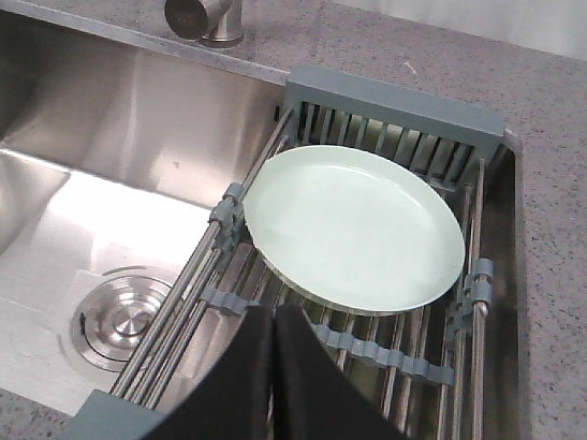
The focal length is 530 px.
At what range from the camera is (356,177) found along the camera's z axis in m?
0.480

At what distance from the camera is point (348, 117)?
47.2cm

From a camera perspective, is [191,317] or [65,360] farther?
[65,360]

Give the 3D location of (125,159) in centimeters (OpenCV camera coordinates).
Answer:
(-18.9, -6.8, 59.4)

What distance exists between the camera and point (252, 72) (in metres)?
0.484

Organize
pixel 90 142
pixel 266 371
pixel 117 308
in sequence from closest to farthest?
pixel 266 371, pixel 117 308, pixel 90 142

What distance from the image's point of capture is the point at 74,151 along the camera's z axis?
608mm

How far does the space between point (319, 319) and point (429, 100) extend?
218 mm

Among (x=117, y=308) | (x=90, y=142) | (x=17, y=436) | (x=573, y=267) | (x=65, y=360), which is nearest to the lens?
(x=17, y=436)

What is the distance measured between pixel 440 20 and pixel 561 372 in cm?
41.4

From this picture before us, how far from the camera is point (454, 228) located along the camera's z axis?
0.431 m

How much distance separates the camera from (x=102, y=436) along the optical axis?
226 millimetres

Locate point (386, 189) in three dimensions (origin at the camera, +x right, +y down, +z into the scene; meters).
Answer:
(0.082, -0.027, 0.474)

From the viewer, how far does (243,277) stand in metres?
0.386

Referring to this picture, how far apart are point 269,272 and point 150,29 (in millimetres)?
268

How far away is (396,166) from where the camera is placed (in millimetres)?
477

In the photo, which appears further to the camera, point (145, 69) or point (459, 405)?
point (145, 69)

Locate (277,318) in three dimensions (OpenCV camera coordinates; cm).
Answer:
(-0.3, 2.0, 10.9)

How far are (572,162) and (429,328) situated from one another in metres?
0.178

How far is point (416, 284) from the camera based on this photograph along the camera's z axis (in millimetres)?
397

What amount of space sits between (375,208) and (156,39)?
0.255 meters

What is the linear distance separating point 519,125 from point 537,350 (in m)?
0.228

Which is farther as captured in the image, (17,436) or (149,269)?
(149,269)
